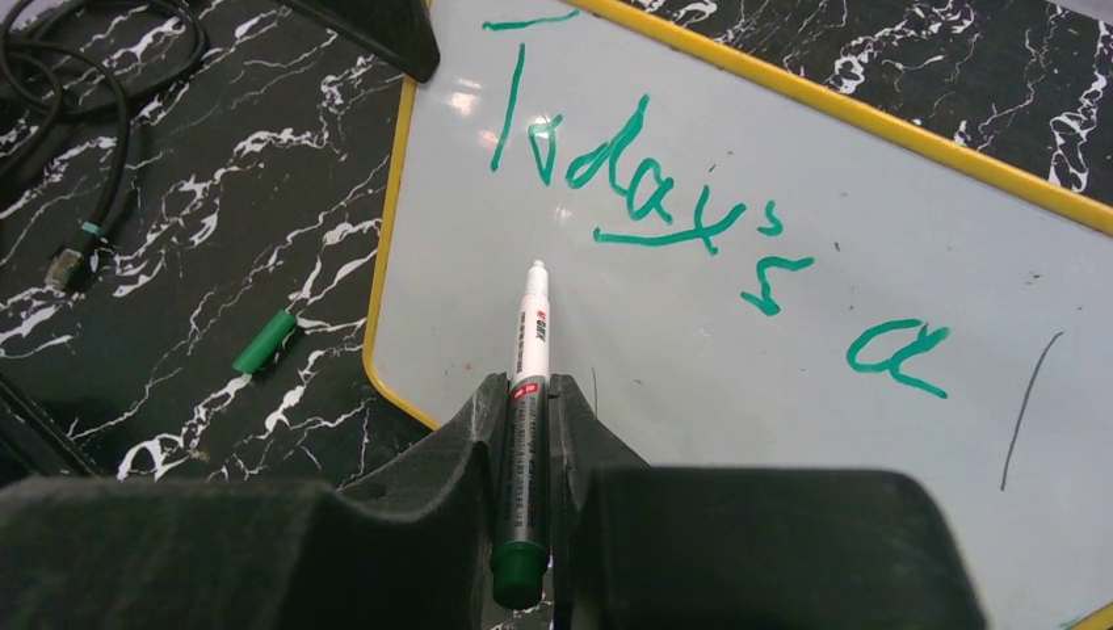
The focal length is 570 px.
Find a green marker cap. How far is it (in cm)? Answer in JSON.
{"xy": [256, 353], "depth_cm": 32.1}
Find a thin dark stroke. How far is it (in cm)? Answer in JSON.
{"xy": [1061, 331], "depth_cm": 15.0}
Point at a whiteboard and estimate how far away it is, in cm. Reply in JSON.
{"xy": [864, 368], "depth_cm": 17.8}
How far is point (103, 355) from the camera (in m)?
0.33
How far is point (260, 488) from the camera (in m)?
0.03
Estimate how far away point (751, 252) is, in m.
0.18
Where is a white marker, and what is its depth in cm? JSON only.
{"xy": [520, 550], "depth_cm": 9.8}
